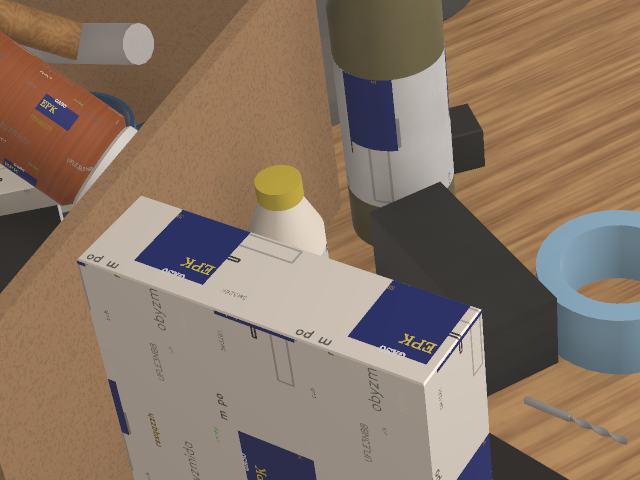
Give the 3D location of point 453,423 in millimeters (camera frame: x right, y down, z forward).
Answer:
(61, 84, 810)

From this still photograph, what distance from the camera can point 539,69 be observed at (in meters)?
1.39

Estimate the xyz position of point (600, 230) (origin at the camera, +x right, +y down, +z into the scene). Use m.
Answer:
(0.187, -0.006, 1.175)

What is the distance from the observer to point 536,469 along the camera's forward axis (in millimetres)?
1073

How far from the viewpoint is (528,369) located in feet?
3.74

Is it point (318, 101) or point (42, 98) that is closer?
point (42, 98)

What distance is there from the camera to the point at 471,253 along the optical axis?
1.15 metres

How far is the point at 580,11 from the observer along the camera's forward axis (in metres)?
1.45

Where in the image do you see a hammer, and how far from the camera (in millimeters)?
[75, 37], 1147 millimeters

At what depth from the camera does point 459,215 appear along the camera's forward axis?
1182 millimetres

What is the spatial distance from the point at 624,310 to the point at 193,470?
33.0 centimetres

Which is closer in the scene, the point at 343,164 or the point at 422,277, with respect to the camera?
the point at 422,277

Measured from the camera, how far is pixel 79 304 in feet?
3.21

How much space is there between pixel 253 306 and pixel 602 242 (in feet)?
1.40

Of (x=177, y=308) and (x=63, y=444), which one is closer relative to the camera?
(x=177, y=308)

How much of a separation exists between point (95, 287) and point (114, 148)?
20.9 centimetres

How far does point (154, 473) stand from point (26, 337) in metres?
0.10

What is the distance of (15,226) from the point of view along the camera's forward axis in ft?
3.66
